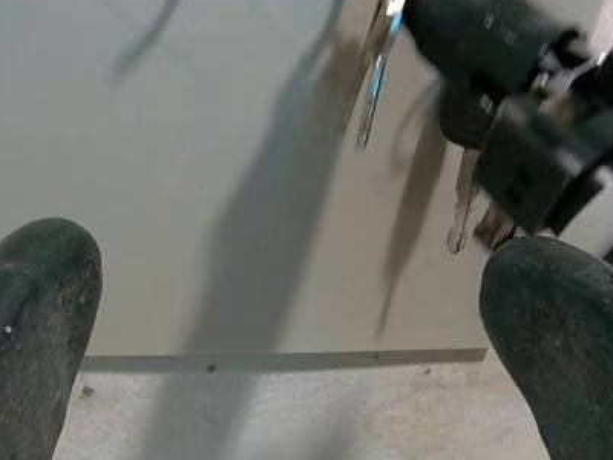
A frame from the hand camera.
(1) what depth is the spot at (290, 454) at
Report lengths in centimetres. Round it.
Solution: Close to 30 cm.
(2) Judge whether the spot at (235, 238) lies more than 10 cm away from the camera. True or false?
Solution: true
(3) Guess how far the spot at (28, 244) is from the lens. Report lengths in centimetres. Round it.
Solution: 8 cm.
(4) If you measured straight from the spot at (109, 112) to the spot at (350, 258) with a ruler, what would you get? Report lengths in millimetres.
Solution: approx 120 mm
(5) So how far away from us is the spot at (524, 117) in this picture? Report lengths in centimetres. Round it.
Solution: I'd say 18 cm.
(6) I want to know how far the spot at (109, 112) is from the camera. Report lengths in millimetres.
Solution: That's 209 mm.
